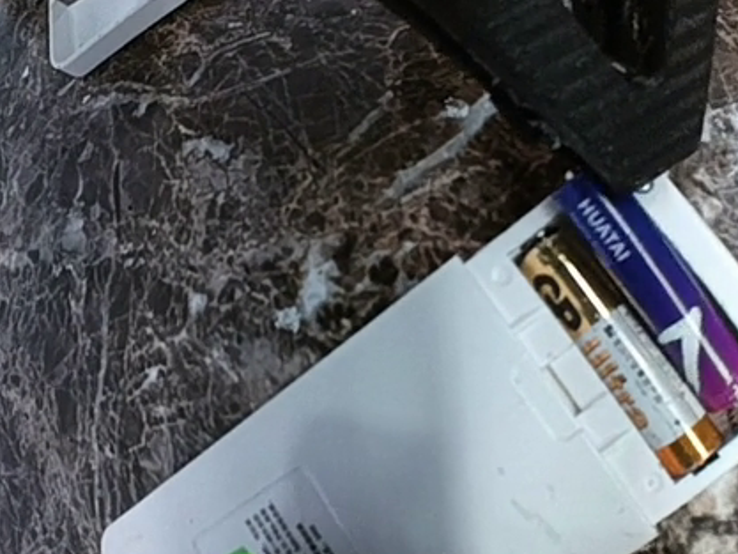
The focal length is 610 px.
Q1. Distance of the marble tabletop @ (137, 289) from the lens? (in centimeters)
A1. 14.4

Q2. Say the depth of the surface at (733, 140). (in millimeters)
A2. 97

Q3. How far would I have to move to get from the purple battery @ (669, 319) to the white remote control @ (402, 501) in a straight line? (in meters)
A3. 0.050

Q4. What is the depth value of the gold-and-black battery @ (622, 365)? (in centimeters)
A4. 8.5

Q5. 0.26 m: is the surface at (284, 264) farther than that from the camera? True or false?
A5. False.

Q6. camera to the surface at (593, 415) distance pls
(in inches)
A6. 3.3

